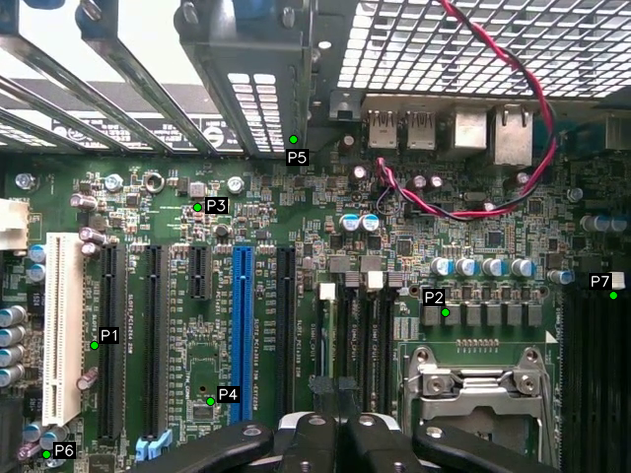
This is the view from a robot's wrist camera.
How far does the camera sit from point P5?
15.8 centimeters

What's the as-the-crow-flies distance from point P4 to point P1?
6.3 centimeters

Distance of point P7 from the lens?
19.4 centimeters

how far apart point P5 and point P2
11.0 centimeters

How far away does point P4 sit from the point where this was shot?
18.9 centimeters

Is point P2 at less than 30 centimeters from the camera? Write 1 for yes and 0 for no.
1

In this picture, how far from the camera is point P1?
18.7 centimeters

